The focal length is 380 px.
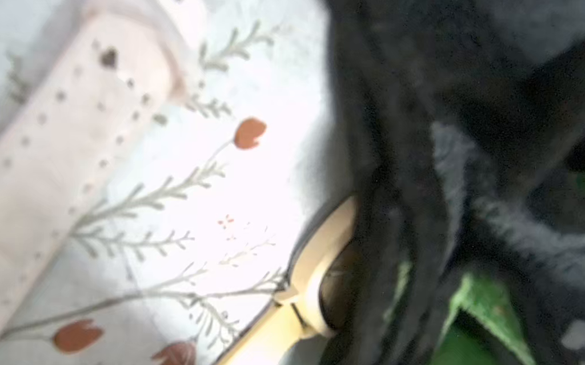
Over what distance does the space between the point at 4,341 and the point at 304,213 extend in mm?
59

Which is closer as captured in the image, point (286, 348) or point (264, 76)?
point (264, 76)

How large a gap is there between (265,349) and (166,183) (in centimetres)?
5.1

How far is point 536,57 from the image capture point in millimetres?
77

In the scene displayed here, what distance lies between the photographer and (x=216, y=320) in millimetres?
77

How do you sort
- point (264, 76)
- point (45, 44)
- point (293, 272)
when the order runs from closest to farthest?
point (45, 44)
point (264, 76)
point (293, 272)

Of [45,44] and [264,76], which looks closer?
[45,44]

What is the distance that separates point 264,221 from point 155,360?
3.4 centimetres

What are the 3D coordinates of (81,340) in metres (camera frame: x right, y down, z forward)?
(-0.036, 0.025, 0.058)

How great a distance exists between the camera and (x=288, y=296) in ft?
0.287

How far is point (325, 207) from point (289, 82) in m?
0.030

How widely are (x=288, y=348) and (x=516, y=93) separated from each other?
7.0cm

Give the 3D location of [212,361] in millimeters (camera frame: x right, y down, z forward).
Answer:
(-18, 38, 81)

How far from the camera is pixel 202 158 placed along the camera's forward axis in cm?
6.2

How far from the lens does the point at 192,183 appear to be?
0.062 metres

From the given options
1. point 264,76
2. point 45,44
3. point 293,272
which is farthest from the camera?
point 293,272

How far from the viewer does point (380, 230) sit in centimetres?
8.7

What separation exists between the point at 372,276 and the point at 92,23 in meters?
0.071

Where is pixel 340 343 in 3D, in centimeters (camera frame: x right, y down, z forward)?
(1.2, 3.9, 9.9)

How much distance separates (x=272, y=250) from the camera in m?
0.081

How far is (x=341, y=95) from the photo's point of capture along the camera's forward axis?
7.8cm

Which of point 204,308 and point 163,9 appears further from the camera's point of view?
point 204,308

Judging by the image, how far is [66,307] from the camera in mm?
54
